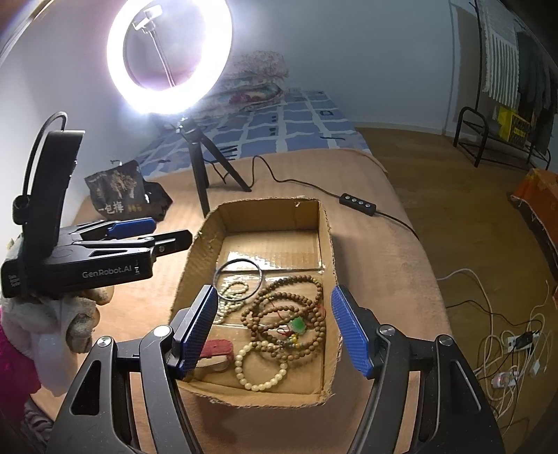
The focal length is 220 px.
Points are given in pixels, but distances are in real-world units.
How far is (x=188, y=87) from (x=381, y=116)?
5.327 feet

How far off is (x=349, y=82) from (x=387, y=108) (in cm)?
37.5

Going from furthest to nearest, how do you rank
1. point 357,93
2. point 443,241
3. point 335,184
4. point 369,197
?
1. point 357,93
2. point 443,241
3. point 335,184
4. point 369,197

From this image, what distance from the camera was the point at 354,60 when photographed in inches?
41.97

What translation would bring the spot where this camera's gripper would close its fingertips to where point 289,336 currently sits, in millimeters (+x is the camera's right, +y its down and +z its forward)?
(16, 83, 97)

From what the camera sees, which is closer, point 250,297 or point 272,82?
point 250,297

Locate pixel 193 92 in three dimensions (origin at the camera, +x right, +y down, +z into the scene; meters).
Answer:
(-0.127, -0.217, 0.266)

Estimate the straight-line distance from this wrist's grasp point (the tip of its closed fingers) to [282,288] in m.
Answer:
0.153

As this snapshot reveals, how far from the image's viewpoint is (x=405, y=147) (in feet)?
3.864

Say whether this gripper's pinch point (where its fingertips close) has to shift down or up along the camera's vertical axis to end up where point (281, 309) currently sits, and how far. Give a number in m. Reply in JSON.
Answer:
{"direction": "down", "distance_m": 0.056}

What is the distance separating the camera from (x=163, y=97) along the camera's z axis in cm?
27.6

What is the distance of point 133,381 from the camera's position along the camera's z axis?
0.646ft

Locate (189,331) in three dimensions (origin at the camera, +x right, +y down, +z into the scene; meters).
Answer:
(-0.036, 0.042, 0.079)

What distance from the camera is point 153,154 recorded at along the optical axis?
31.72 inches

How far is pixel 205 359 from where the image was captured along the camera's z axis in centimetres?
20.7

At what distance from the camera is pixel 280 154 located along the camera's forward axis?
1.799 ft

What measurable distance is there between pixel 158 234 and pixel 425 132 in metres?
2.033

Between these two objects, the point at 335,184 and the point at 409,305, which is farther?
the point at 335,184

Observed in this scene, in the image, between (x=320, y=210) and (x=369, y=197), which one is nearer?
(x=320, y=210)

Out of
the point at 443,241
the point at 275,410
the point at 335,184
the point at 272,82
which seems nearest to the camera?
the point at 275,410

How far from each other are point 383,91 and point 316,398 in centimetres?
178.8

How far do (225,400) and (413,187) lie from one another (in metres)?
1.114

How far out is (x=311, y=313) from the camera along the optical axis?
0.238 meters

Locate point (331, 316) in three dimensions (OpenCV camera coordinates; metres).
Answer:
(0.060, 0.090, 0.211)

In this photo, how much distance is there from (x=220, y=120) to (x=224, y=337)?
99.6 centimetres

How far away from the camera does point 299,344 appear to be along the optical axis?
0.216 m

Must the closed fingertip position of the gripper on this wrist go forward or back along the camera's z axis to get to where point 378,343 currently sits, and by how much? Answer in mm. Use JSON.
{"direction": "back", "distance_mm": 58}
